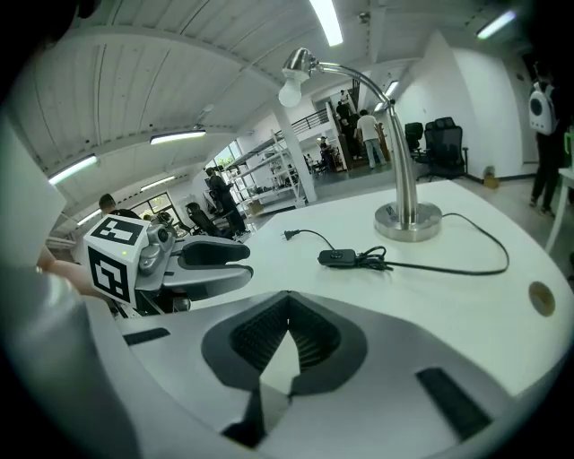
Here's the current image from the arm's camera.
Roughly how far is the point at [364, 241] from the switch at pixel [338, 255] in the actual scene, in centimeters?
Estimated: 9.9 centimeters.
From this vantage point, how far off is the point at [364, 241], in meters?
Approximately 0.269 meters.
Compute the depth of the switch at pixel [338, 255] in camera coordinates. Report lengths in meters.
About 0.214 meters.
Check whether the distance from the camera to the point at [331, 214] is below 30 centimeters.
no
